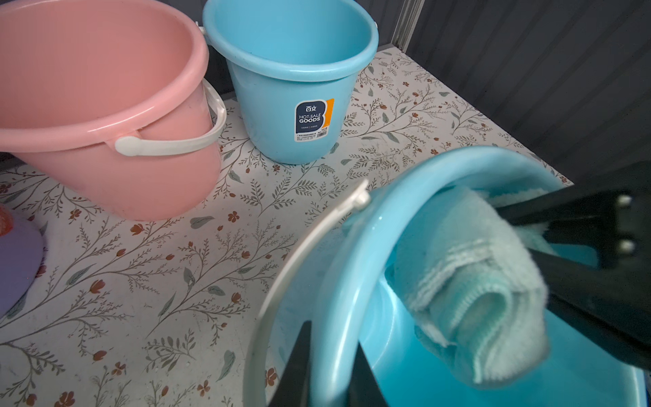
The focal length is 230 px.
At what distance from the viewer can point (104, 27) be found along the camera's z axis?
25.8cm

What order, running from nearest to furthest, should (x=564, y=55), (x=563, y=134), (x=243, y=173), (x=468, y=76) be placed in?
(x=243, y=173), (x=564, y=55), (x=563, y=134), (x=468, y=76)

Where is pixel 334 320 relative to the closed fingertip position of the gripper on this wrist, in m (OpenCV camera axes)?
(0.002, -0.020, -0.032)

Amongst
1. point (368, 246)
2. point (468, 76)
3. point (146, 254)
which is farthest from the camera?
point (468, 76)

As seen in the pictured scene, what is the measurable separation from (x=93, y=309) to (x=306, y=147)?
0.324 meters

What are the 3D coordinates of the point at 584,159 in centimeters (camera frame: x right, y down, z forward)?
(55.4, -8.8, 48.6)

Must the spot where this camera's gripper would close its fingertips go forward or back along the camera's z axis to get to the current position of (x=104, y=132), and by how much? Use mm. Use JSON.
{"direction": "forward", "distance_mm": 75}

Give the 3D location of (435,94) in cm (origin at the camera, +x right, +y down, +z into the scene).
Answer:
(27.3, -25.2, 56.5)

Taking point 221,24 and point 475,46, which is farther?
point 475,46

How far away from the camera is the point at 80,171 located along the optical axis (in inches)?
7.78

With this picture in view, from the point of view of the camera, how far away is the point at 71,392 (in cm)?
22.9

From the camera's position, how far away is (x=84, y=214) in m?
0.315

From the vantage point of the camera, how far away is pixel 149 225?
1.053 ft

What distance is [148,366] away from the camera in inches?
9.69

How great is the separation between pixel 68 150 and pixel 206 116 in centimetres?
12.6

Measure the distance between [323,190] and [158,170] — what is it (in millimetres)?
226

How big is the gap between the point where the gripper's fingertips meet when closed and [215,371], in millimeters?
232

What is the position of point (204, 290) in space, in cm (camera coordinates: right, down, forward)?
(-15.3, 10.3, 28.8)

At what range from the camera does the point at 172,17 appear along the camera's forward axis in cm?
24.5

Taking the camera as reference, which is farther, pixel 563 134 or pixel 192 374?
pixel 563 134

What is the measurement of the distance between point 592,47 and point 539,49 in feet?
0.255

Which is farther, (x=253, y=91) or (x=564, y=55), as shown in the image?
(x=564, y=55)

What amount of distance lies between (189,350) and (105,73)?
0.332 metres

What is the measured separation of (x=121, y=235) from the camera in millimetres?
310

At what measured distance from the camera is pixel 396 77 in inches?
22.86

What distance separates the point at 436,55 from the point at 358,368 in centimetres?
78.1

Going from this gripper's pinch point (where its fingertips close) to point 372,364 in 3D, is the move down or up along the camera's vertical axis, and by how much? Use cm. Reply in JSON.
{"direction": "down", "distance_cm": 11.9}
